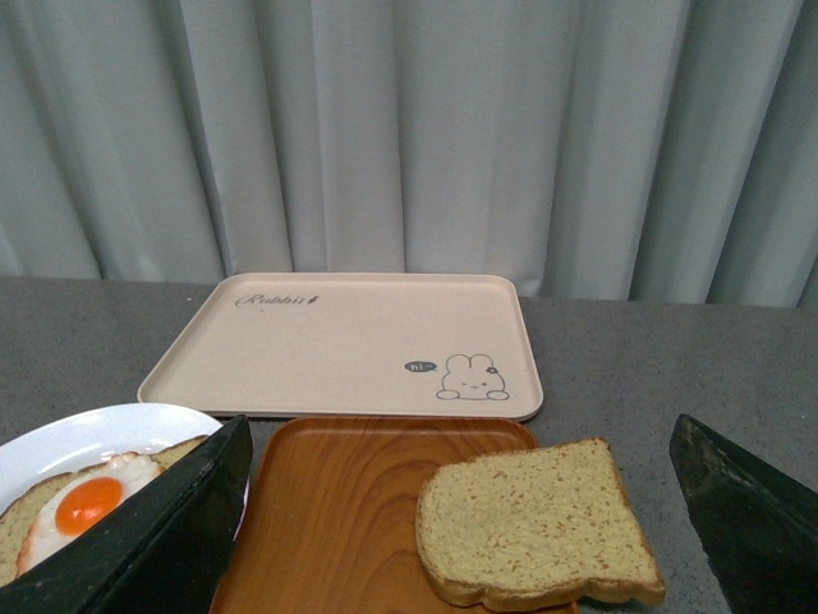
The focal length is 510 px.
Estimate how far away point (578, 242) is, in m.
0.621
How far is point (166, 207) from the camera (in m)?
0.628
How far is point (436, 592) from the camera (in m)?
0.317
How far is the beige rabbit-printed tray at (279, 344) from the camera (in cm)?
54.0
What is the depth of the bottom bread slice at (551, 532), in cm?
32.5
